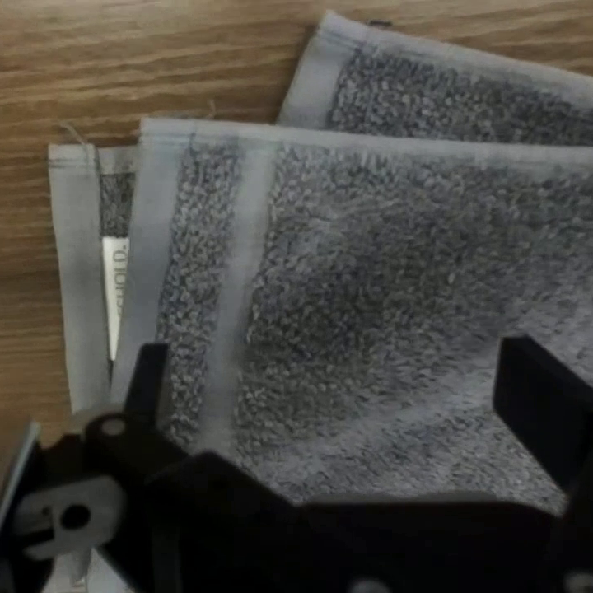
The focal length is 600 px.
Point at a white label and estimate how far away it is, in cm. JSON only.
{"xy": [114, 244], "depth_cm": 18.9}
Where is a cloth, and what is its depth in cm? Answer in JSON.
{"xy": [345, 256], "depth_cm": 18.4}
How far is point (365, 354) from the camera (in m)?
0.194
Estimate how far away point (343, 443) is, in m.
0.204
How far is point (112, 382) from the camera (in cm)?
20.3
